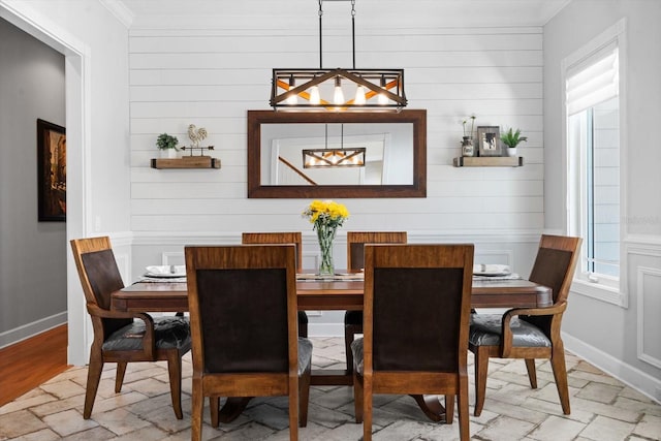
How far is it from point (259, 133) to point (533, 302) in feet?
9.79

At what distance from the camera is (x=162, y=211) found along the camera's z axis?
480 centimetres

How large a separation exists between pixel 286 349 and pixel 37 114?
4010 millimetres

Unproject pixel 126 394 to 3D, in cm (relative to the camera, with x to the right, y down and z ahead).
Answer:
(-125, 106, 328)

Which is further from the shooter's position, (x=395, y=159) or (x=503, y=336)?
(x=395, y=159)

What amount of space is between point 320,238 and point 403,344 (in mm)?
935

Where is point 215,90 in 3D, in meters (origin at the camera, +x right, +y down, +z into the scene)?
(-1.03, -1.16, 4.79)

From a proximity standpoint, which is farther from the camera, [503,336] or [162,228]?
[162,228]

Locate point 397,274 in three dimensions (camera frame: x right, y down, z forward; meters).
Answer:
(0.27, 0.22, 2.17)

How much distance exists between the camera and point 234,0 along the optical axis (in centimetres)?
444

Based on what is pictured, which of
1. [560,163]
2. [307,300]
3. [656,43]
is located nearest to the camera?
[307,300]

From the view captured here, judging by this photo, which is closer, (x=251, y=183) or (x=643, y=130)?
(x=643, y=130)

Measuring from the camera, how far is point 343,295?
2475 mm

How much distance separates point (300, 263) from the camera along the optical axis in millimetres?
3721

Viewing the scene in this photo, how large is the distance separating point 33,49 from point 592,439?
5311 millimetres

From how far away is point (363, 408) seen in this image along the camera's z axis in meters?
2.50

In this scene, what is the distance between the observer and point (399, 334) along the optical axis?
2.24 meters

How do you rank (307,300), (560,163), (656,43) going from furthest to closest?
1. (560,163)
2. (656,43)
3. (307,300)

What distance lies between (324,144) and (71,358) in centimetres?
264

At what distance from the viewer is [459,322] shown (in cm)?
221

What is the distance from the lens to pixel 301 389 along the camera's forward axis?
2658 millimetres

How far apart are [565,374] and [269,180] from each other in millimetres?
2887

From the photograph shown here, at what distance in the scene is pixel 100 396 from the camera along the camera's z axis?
10.6ft
